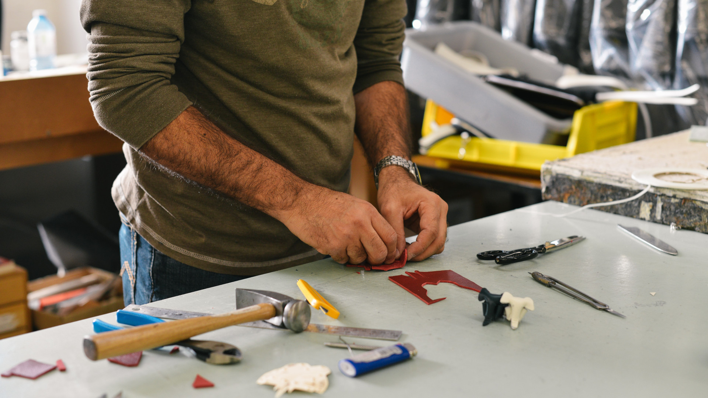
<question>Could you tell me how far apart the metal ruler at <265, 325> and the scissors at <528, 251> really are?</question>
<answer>36.5 cm</answer>
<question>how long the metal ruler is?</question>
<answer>29.0 cm</answer>
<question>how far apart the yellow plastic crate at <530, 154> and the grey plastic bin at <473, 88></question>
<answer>18.8 cm</answer>
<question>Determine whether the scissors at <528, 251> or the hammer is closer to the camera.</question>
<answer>the hammer</answer>
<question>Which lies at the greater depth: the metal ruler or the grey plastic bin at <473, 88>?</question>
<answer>the grey plastic bin</answer>
